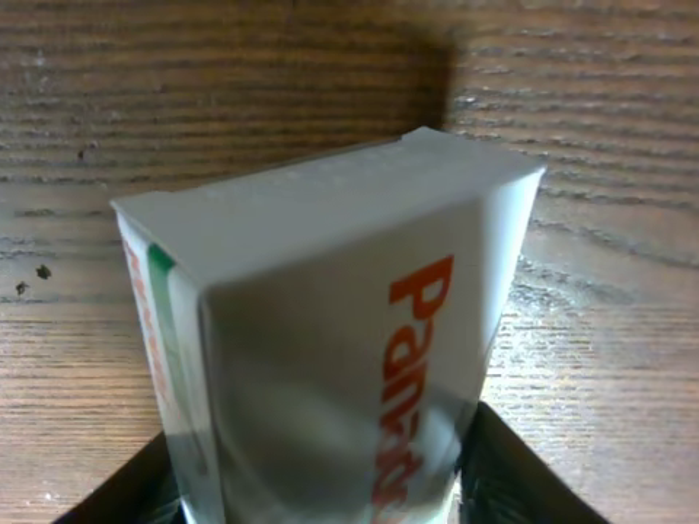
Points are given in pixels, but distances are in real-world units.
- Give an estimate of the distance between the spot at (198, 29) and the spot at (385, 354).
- 5.6 centimetres
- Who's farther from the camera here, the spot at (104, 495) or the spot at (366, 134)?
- the spot at (366, 134)
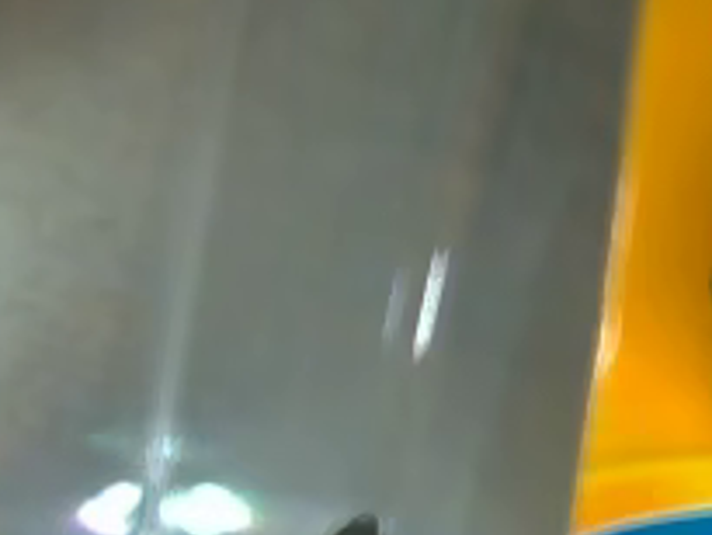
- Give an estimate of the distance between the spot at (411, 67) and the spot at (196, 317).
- 5.9 centimetres
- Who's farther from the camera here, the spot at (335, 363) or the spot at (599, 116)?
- the spot at (335, 363)
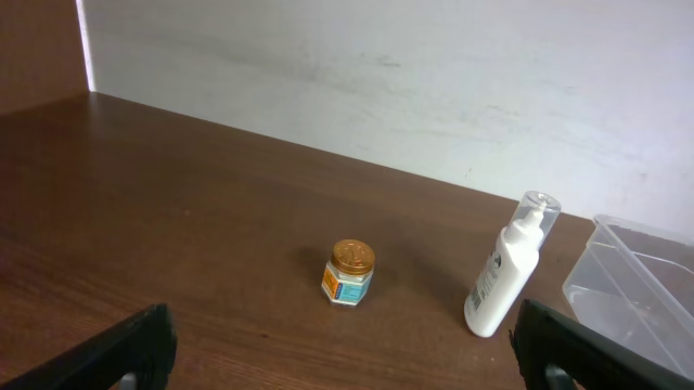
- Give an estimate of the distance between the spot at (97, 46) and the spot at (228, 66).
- 24.8 centimetres
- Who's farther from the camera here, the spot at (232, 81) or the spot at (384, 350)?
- the spot at (232, 81)
